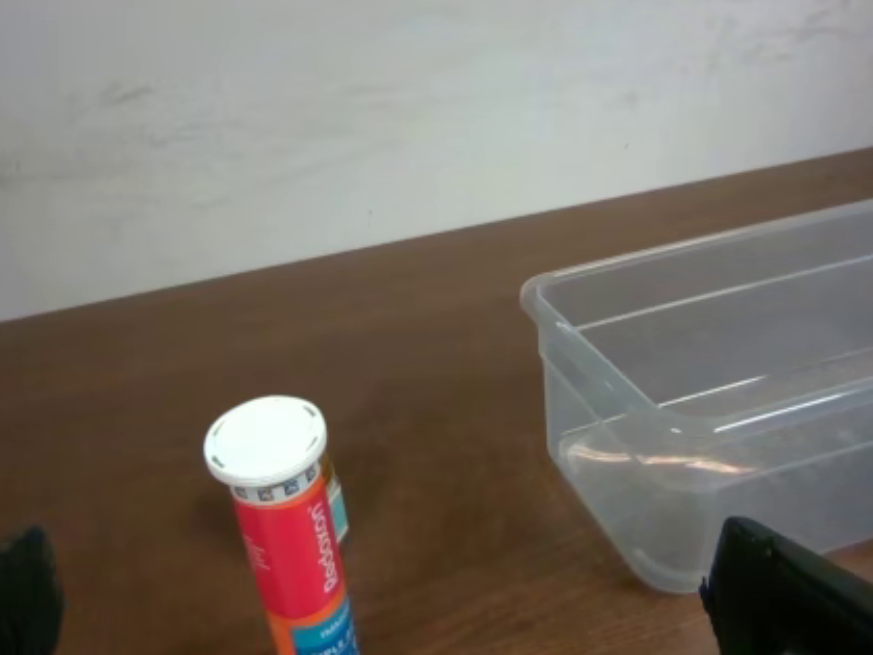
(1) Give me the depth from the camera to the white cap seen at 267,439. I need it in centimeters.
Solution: Depth: 18.3 cm.
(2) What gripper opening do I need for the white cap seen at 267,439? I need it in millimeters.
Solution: Around 32 mm across.
